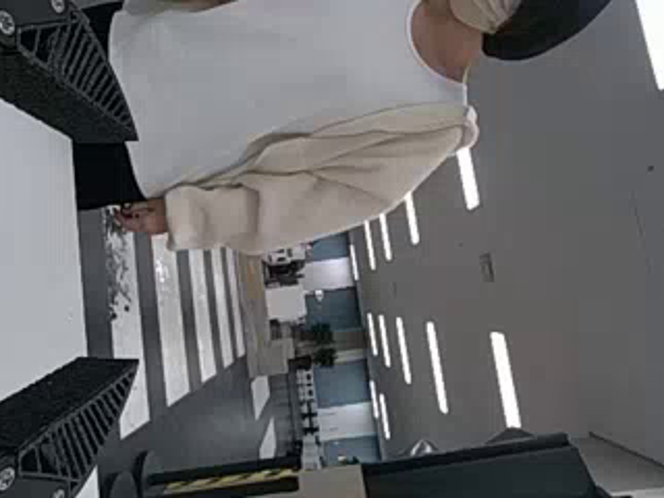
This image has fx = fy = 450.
Is distance camera to pixel (536, 395) smaller than 1.5 meters? Reply YES or NO.
Answer:
NO
Pixel (189, 355) is further than pixel (594, 239) by how much in m? Round it. Use a full sentence.
Answer:
The range offset of pixel (189, 355) beyond pixel (594, 239) is 1.0 meters.
Work out how far pixel (600, 25) is from the camera's viewpoint. Use m. Round it. Use a full sentence.
Answer:
The depth of pixel (600, 25) is 2.4 meters.
